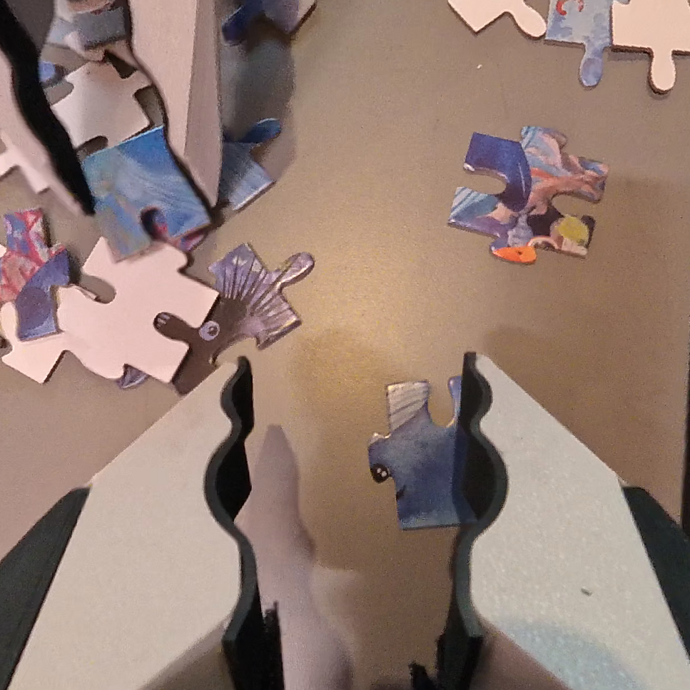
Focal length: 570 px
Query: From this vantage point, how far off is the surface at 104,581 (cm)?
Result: Approx. 7.3 cm
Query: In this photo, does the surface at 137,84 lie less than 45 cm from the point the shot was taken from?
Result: Yes
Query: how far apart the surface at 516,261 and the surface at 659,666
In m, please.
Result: Approx. 0.148 m
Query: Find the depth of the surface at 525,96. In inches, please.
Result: Approx. 8.3 in
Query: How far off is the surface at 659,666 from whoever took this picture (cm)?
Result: Approx. 6.0 cm
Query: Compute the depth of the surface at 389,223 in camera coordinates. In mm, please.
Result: Approx. 201 mm
